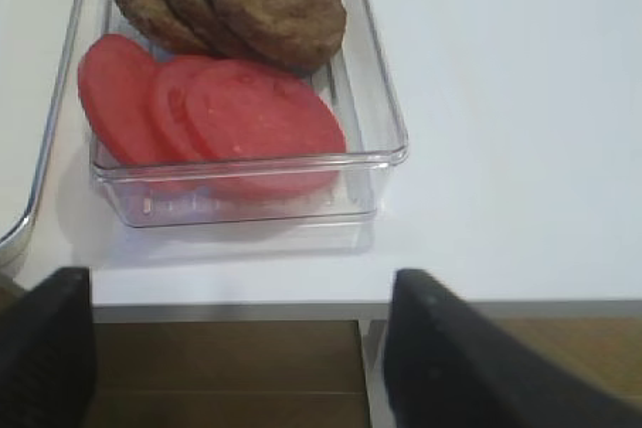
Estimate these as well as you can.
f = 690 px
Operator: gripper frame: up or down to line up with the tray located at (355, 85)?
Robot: down
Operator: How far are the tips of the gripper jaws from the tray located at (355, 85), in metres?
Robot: 0.272
